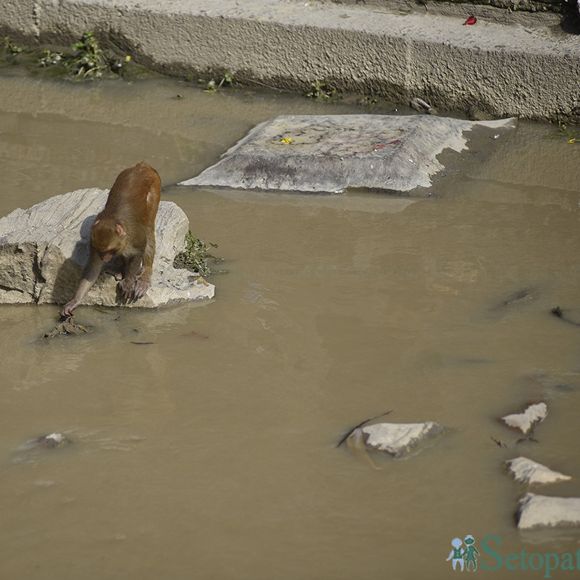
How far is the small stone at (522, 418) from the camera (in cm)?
706.6
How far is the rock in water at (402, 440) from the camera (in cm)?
691.8
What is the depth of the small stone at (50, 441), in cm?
714.8
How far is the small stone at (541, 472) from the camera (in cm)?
636.3
